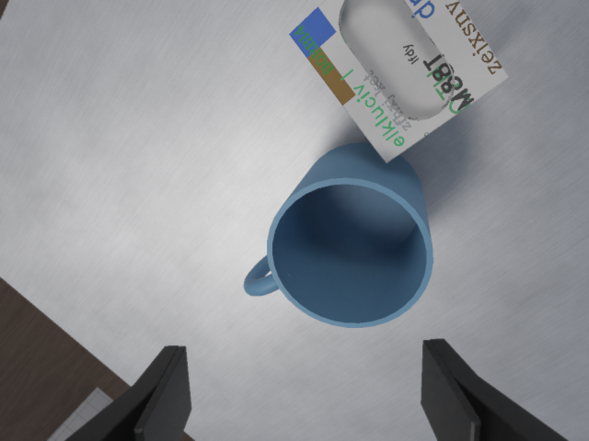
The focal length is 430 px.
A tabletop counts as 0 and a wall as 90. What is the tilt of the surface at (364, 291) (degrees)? 90
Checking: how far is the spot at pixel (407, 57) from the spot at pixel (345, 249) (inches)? 5.4
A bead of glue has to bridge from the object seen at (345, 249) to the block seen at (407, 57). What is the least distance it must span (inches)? 0.2
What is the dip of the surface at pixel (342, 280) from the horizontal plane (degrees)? 90
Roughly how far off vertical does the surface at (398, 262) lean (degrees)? 0
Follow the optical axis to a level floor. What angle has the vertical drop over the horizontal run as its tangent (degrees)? 65
